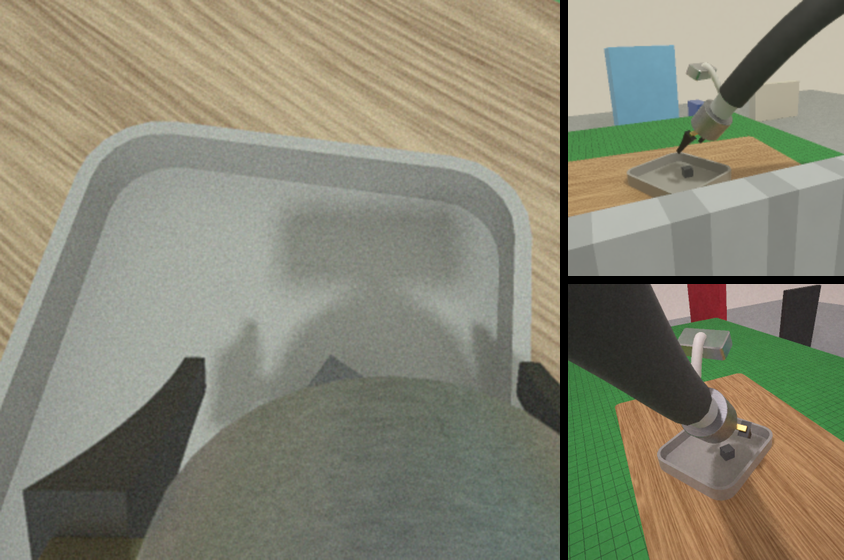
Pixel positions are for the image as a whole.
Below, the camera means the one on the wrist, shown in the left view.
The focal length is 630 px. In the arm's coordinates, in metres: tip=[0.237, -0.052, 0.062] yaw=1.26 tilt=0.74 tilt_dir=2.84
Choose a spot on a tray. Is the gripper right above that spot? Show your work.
Tray: at (239, 297)
Going straight down, the gripper lands at: (355, 416)
Gap right in the image ≈ -0.046 m
Gap up in the image ≈ 0.051 m
Image right, in the arm's axes = (cos(yaw), sin(yaw)) = (cos(1.26), sin(1.26)) = (0.306, 0.952)
Image up, in the arm's axes = (-sin(yaw), cos(yaw)) = (-0.952, 0.306)
Move = gap right × image right + gap up × image up = -0.046 × (0.306, 0.952) + 0.051 × (-0.952, 0.306) = (-0.063, -0.028) m
Goal = tip + move = (0.237, -0.052) + (-0.063, -0.028) = (0.174, -0.080) m
Length of the move = √((-0.063)² + (-0.028)²) = 0.069 m
Lined up (within 0.02 m)? 0.069 ≥ 0.02, so no
